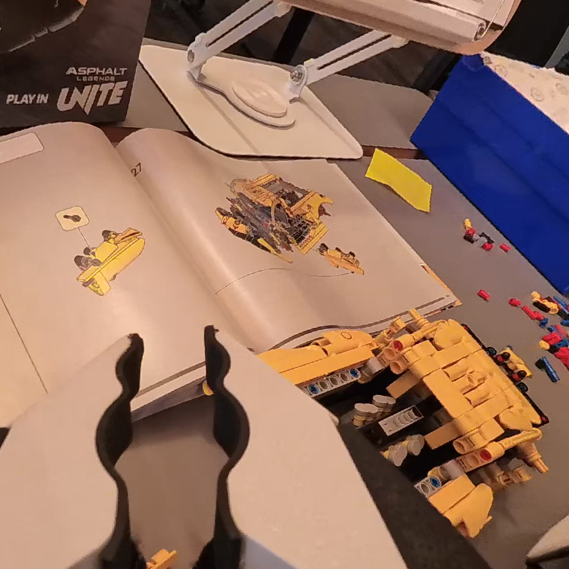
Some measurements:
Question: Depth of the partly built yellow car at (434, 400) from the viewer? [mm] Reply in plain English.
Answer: Somewhere near 256 mm.

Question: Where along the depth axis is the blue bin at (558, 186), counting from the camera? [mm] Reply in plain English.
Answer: Depth: 573 mm.

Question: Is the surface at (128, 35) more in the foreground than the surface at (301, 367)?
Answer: no

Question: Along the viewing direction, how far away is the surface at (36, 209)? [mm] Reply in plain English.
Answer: The camera is 243 mm from the surface at (36, 209).

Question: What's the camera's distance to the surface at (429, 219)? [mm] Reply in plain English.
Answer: 552 mm.

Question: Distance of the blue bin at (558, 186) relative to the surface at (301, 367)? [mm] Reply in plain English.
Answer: Straight line: 449 mm.

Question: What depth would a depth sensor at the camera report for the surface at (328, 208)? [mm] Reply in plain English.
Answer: 456 mm.

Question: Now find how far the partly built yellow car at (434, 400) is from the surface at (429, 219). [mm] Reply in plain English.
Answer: 326 mm

